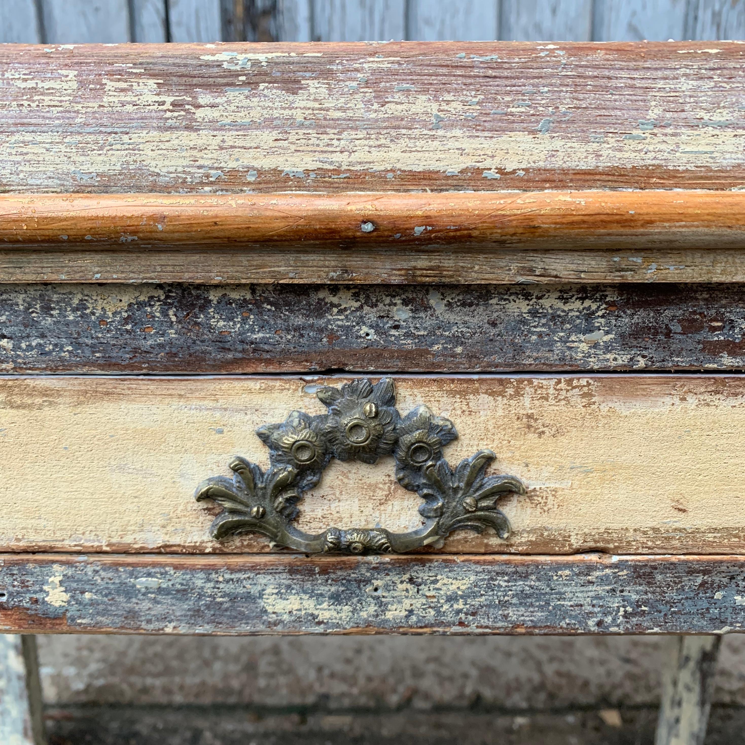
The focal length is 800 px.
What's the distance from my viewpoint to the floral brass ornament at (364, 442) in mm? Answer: ~274 mm.
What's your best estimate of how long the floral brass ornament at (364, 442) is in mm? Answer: ~113 mm.
